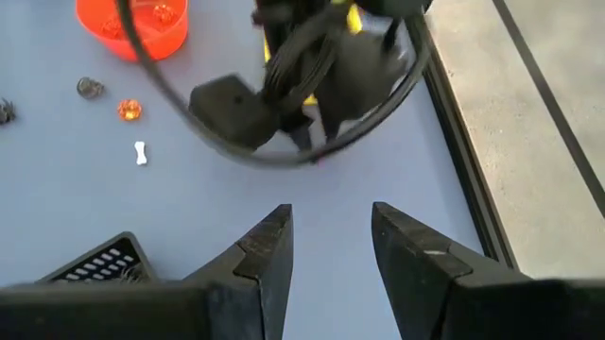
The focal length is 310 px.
To be in line with the white bone at pixel (139, 144), the fingertips should slide 18.3 cm left.
The gripper's remaining advance to be level with the white bone at pixel (139, 144) is 22.1 cm.
